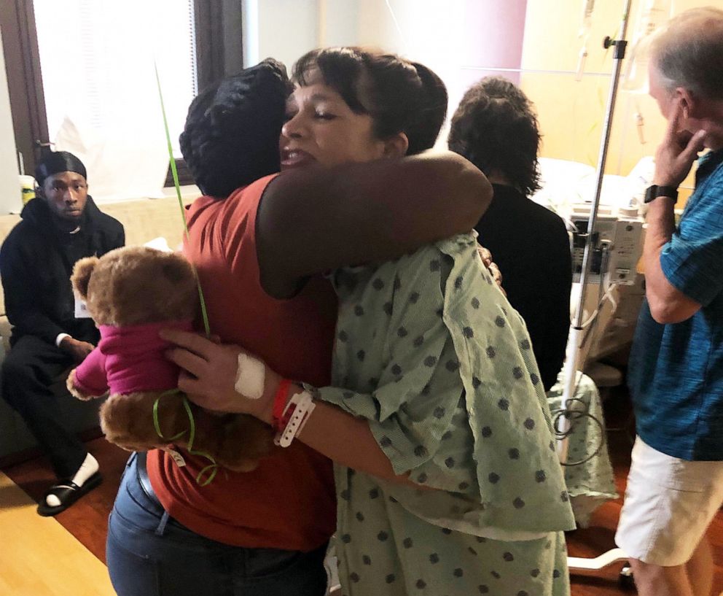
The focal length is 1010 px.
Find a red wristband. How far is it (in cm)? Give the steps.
Position in the image: (280, 403)
Opposite edges: (275, 430), (285, 378)
Size in the image = √((285 − 275)² + (430 − 378)²) = 53 px
Real size ≈ 6.4 cm
Distance from the camera = focal length × real size / size in the image = 1010 × 6.4 / 53 = 122.0 cm
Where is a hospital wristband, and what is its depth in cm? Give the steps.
Position in the image: (294, 418)
Opposite edges: (279, 446), (308, 392)
Size in the image = √((308 − 279)² + (446 − 392)²) = 61 px
Real size ≈ 7.6 cm
Distance from the camera = focal length × real size / size in the image = 1010 × 7.6 / 61 = 125.8 cm
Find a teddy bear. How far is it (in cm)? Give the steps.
Position in the image: (143, 362)
Opposite edges: (100, 257), (220, 465)
Size in the image = √((220 − 100)² + (465 − 257)²) = 240 px
Real size ≈ 29.8 cm
Distance from the camera = focal length × real size / size in the image = 1010 × 29.8 / 240 = 125.4 cm
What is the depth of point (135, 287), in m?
1.240
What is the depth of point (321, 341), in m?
1.322
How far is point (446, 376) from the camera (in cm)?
123.9
